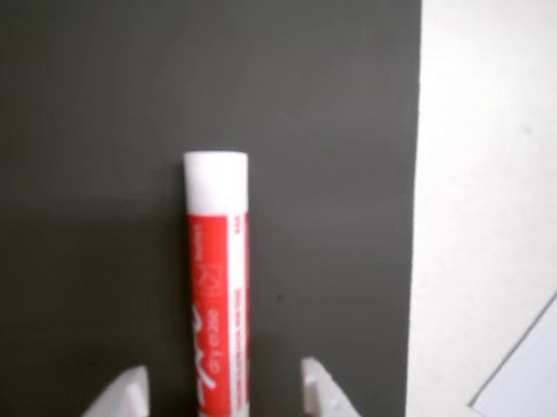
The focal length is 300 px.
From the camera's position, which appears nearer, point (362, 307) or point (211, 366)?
point (211, 366)

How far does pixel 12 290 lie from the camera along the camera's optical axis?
0.103 meters

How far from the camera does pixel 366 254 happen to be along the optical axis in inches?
4.50

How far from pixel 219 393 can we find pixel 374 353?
0.205 ft

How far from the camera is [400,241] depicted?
0.115 metres

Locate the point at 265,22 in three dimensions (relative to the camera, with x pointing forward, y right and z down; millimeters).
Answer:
(99, -4, -63)

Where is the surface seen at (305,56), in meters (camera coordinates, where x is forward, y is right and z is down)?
(0.102, 0.009, -0.053)

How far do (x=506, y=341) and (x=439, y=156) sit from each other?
0.284 feet

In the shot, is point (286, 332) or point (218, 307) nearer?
point (218, 307)

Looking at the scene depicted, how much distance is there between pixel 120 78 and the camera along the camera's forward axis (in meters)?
0.097

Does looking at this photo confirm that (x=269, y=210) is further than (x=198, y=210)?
Yes

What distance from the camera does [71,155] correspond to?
9.8cm

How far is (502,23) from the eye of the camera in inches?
4.10

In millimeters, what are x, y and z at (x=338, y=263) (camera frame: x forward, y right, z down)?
(114, 23, 19)

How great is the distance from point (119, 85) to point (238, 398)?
4.22 inches

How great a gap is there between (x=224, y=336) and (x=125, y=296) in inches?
1.65

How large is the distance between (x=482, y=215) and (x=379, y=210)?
4.2cm

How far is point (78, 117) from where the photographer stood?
9.7 cm

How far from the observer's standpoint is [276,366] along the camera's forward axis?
11.8 cm

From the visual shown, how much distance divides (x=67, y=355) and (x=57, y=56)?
0.334 ft

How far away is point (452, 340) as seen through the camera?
0.125 m
